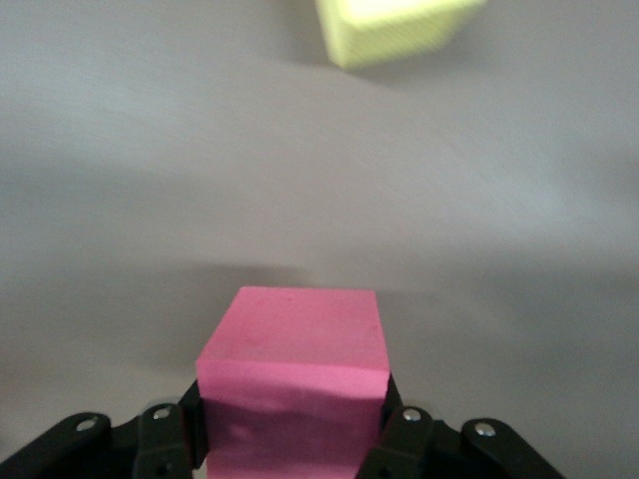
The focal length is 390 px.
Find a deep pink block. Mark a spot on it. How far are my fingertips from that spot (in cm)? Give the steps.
Where the fingertips would meet: pixel (298, 390), depth: about 16.4 cm
Deep pink block: pixel (294, 371), depth: about 12.7 cm
Ahead = object depth - fingertip depth = 12.7 - 16.4 = -3.7 cm
Right of the fingertips: about 0.1 cm
Down from the fingertips: about -2.0 cm
Straight-line distance = sqrt(ahead^2 + right^2 + down^2) = sqrt((-3.7)^2 + 0.1^2 + (-2.0)^2) = 4.2 cm
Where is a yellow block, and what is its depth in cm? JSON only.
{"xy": [366, 32], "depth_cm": 18.4}
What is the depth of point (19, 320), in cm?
23.3
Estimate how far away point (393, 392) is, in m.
0.130
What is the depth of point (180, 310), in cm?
23.7
